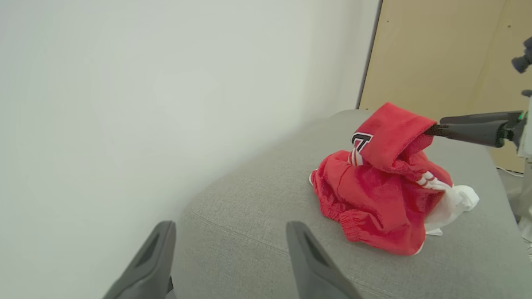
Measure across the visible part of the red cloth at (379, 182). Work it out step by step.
True size ≈ 16.3 cm
Edges: (351, 240), (414, 114)
Apparent size = √((414 - 351)² + (240 - 114)²) = 141 px
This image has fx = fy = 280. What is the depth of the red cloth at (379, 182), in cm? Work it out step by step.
Distance from the camera = focal length × true size / apparent size = 280 × 16.3 / 141 = 32.4 cm
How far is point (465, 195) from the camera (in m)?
0.30
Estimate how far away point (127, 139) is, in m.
0.48
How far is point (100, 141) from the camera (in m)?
0.44
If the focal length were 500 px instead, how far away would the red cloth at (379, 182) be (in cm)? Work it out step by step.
Distance from the camera = focal length × true size / apparent size = 500 × 16.3 / 141 = 57.8 cm
